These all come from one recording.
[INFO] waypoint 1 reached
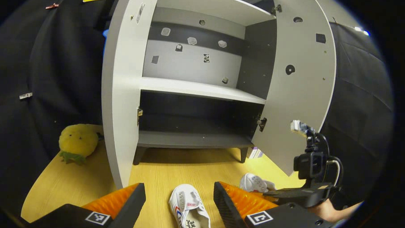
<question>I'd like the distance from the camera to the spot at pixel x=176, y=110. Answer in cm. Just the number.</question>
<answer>70.5</answer>
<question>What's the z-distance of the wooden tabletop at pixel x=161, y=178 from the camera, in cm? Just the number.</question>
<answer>43.4</answer>
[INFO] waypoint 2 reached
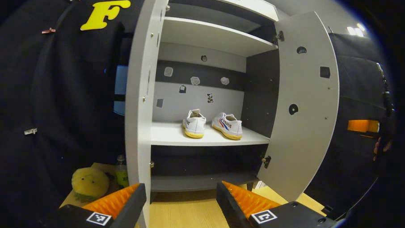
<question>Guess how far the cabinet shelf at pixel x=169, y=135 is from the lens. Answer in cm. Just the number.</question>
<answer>44.7</answer>
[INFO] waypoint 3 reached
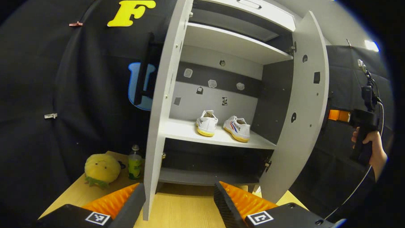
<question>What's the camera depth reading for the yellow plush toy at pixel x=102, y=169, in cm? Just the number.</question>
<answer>44.1</answer>
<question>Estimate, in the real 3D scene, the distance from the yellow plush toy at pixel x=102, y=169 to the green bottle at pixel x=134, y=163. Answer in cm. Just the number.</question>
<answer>15.8</answer>
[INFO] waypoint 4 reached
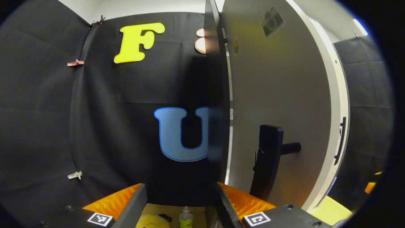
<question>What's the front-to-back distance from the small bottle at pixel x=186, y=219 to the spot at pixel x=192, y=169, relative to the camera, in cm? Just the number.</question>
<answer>23.4</answer>
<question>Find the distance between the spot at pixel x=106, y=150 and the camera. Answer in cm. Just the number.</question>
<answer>60.4</answer>
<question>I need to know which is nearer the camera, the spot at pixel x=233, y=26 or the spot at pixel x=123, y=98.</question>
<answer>spot at pixel x=233, y=26</answer>
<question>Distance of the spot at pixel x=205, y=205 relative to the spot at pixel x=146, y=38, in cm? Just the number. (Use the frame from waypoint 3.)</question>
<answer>104.0</answer>
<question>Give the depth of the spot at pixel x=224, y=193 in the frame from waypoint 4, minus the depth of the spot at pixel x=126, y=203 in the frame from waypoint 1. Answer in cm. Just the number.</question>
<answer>3.4</answer>
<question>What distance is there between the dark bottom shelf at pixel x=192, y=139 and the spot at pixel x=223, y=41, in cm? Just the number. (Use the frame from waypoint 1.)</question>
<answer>57.6</answer>
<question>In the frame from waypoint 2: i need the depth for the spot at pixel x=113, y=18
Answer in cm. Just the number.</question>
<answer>53.9</answer>
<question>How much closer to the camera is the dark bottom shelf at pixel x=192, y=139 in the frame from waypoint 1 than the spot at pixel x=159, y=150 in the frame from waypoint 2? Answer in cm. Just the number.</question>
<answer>14.6</answer>
